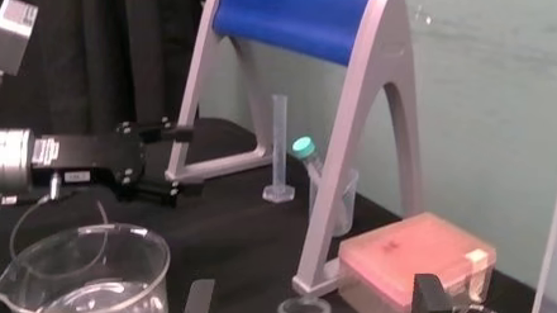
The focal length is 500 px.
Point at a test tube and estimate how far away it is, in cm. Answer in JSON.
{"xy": [279, 191], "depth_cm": 64.0}
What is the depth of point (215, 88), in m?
1.513
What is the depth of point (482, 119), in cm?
78.6
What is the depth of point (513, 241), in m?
0.775
